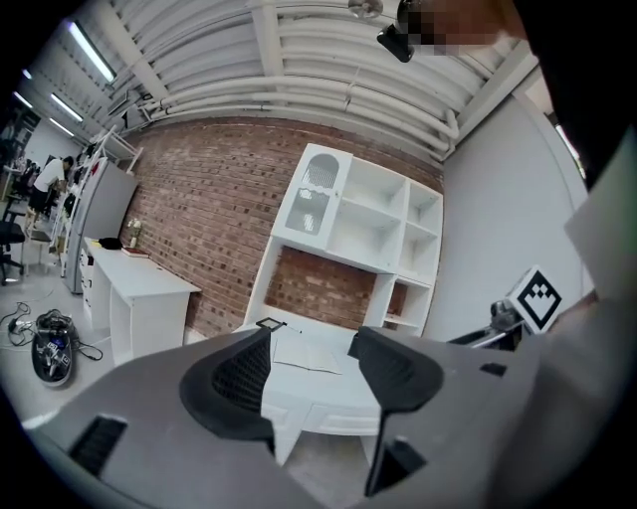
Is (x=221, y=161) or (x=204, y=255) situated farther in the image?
(x=221, y=161)

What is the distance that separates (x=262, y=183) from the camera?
1.153 m

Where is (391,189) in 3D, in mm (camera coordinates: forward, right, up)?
(1002, 550, 490)

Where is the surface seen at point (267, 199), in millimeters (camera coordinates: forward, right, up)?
(1138, -406, 450)

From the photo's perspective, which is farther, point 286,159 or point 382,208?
point 286,159

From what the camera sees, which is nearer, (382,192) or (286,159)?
(382,192)

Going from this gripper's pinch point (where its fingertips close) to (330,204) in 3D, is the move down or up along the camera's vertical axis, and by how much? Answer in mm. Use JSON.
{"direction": "up", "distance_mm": 332}

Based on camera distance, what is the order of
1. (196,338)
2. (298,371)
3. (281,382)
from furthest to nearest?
(196,338), (298,371), (281,382)

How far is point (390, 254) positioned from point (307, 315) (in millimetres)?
710

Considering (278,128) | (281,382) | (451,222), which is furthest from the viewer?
(278,128)

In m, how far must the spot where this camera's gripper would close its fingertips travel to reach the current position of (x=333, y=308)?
1.010

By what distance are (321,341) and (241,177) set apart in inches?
56.46

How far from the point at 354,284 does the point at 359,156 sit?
114.9cm

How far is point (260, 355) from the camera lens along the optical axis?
0.251 ft

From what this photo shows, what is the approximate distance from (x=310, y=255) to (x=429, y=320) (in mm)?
1141

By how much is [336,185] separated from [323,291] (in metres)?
0.717

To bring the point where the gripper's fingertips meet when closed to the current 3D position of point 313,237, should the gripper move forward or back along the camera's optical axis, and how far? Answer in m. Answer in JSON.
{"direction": "forward", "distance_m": 0.663}

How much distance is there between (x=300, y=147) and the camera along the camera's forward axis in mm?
1210

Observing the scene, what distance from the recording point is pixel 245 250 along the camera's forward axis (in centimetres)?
108.6

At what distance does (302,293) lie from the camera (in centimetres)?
106.0

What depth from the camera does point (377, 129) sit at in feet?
3.593

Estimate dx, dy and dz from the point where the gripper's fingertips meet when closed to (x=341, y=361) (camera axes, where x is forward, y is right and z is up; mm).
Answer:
(546, 113, -480)

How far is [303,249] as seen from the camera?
36.98 inches

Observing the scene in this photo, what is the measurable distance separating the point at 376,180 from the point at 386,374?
3.787ft

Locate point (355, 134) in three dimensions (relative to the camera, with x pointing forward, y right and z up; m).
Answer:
(1.261, 0.386, 1.222)

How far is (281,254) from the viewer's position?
1088 millimetres

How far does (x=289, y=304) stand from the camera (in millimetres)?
1048
